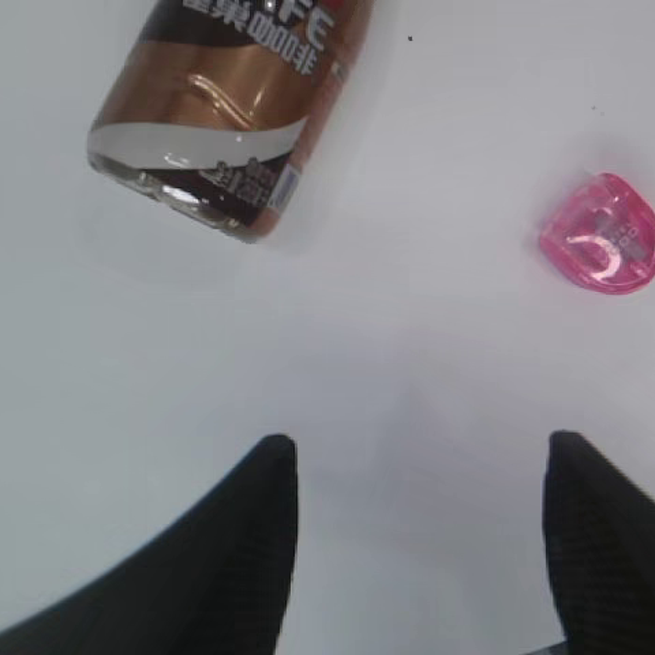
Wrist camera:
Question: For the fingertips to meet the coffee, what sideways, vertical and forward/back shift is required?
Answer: Left by 5 cm, up by 6 cm, forward by 8 cm

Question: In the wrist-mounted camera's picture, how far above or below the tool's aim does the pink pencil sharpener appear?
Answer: Up by 1 cm

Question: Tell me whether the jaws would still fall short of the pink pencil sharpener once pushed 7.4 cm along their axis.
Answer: Yes

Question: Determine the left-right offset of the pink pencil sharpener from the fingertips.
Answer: Right by 7 cm

